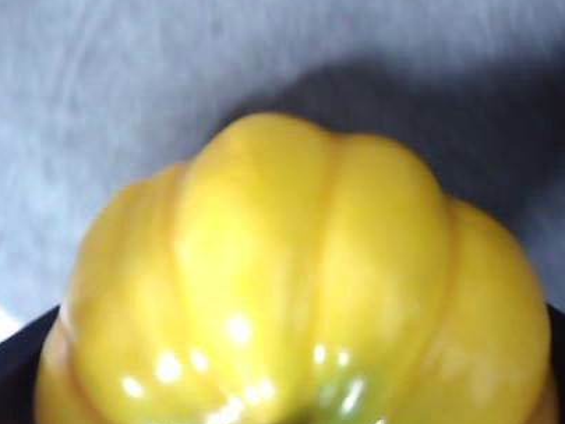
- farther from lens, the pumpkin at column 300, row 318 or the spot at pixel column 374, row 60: the spot at pixel column 374, row 60
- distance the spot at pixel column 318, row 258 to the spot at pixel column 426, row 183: 2 cm
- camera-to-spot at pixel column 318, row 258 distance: 8 cm
